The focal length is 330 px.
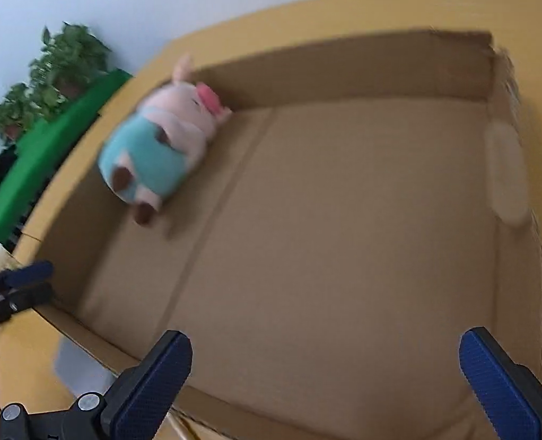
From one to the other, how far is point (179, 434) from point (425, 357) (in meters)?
0.20

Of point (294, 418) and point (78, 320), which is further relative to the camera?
point (78, 320)

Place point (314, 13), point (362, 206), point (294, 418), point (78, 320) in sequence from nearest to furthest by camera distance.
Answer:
point (294, 418) < point (362, 206) < point (78, 320) < point (314, 13)

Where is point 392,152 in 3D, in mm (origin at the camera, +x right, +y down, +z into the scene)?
(110, -63, 280)

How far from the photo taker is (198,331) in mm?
256

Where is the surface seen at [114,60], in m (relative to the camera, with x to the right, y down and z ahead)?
(-0.691, -0.672, 1.160)

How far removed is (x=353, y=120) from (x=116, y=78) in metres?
1.24

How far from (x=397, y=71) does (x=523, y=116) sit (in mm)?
146

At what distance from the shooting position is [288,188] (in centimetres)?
30.5

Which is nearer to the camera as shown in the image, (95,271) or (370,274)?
(370,274)

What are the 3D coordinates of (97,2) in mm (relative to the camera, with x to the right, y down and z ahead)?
(-702, -822, 914)

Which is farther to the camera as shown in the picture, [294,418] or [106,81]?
[106,81]

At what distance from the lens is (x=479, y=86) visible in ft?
0.88

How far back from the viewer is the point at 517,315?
13.4 cm

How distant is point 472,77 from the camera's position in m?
0.27

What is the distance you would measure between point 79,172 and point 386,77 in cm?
60.6

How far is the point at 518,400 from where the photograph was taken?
5.4 cm

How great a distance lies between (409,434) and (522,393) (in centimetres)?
12.8

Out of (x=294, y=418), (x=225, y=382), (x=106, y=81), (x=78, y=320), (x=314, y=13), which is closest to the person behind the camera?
(x=294, y=418)

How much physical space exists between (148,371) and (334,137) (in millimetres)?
290

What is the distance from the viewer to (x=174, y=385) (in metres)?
0.09

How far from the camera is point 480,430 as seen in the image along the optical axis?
13.0cm

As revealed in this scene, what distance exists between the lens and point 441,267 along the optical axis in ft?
0.66
